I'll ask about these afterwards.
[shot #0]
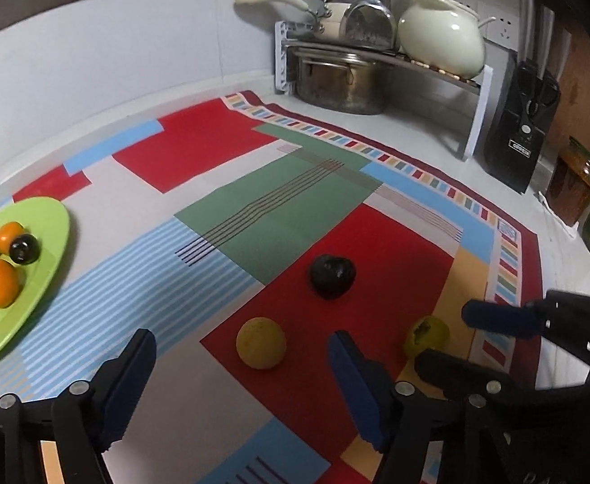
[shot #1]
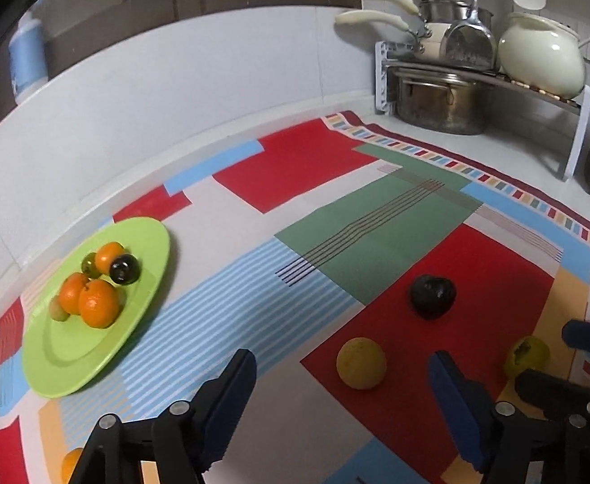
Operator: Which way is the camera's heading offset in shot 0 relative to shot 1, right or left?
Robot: Right.
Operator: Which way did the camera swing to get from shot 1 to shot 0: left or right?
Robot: Right.
